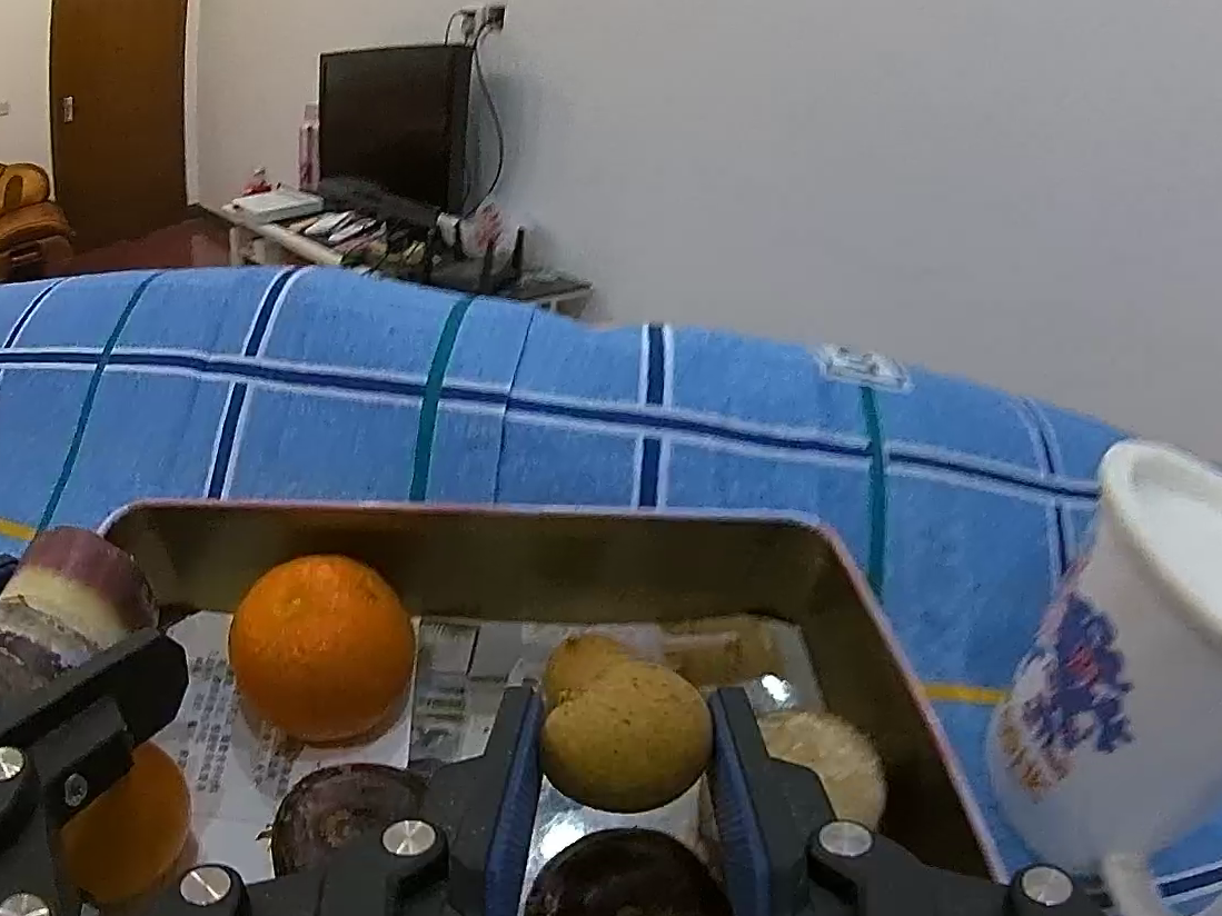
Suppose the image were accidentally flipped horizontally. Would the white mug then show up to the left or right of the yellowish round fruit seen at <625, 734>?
left
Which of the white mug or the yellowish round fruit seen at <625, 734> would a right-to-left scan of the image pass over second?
the yellowish round fruit
